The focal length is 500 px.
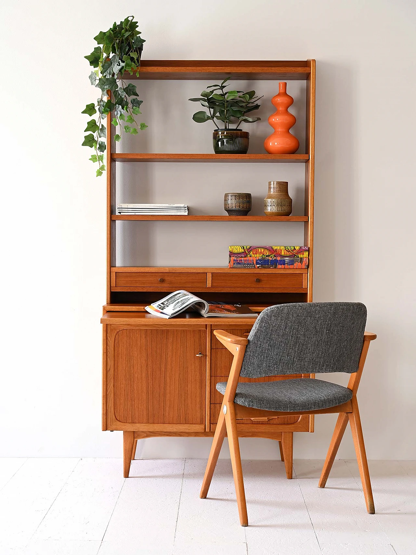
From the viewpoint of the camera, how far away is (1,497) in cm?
217

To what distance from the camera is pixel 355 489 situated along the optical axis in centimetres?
229

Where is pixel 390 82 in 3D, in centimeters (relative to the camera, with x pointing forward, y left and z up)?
(259, -94, 100)

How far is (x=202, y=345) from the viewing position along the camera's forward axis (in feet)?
7.46

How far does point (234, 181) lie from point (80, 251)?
0.89m

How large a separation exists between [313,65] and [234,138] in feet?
1.64

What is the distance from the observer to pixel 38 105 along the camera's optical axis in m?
2.61

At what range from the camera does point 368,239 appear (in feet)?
8.66

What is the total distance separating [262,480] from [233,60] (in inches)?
82.1

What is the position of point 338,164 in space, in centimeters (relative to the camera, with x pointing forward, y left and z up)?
(262, -68, 59)

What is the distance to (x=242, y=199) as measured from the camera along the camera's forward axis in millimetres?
2473

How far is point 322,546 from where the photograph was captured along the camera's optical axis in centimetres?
183

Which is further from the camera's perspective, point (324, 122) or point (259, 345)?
point (324, 122)

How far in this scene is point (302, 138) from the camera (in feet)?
8.70

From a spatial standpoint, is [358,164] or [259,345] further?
[358,164]

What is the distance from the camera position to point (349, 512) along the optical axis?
2.07 m

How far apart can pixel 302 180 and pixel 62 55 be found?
1394 mm

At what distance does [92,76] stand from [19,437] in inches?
73.7

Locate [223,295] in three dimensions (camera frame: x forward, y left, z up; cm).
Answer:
(265, -8, -10)

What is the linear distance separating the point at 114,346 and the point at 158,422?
0.40m

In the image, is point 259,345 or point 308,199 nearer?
point 259,345
